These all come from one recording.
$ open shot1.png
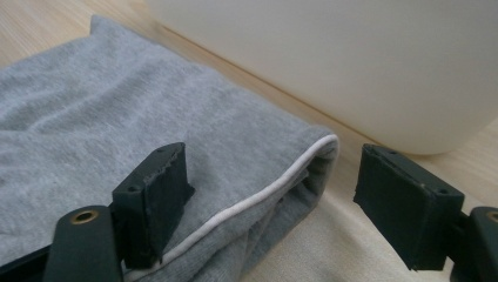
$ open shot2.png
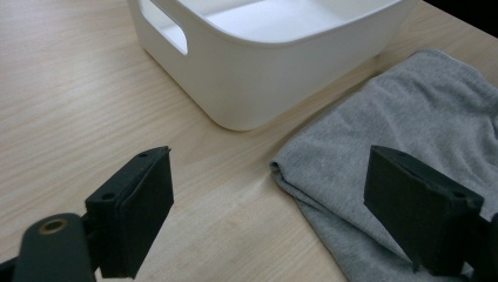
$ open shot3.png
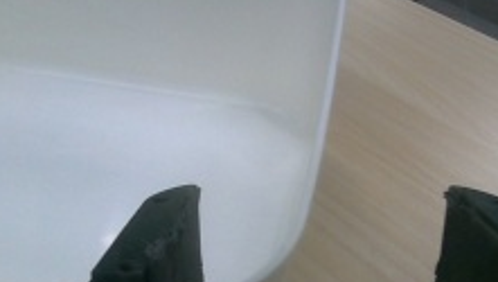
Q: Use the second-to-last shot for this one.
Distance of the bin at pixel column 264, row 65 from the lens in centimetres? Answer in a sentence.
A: The depth of the bin at pixel column 264, row 65 is 15.3cm.
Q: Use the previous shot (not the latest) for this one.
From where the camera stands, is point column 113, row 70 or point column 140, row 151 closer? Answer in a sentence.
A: The nearer to the camera, of point column 113, row 70 and point column 140, row 151, is point column 140, row 151.
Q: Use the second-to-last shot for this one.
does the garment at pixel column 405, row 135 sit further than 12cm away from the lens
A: Yes
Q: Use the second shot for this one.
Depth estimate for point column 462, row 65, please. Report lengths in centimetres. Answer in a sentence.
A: Point column 462, row 65 appears at a camera distance of 24.4cm.
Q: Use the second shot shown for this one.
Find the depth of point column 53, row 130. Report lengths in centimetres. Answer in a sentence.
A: Along the camera's viewing axis, point column 53, row 130 is 19.8cm out.
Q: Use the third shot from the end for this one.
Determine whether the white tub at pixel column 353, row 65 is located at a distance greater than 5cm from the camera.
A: Yes
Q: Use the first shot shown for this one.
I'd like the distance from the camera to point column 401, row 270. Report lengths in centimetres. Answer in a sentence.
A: Point column 401, row 270 has a depth from the camera of 10.7cm.
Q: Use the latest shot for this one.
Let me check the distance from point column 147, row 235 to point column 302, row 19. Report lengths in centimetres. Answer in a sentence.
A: The vector from point column 147, row 235 to point column 302, row 19 has a length of 20.4cm.
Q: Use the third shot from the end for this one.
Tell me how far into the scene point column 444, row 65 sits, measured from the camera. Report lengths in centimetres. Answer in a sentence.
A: Point column 444, row 65 sits 8.6cm from the camera.
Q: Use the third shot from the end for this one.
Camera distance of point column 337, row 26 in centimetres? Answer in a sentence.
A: The depth of point column 337, row 26 is 10.1cm.
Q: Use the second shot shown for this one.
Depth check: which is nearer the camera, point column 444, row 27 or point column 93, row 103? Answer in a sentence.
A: Measured from the camera, the closer of point column 444, row 27 and point column 93, row 103 is point column 93, row 103.
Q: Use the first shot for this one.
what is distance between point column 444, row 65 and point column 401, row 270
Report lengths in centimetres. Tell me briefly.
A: Straight-line distance, point column 444, row 65 to point column 401, row 270: 8.3cm.
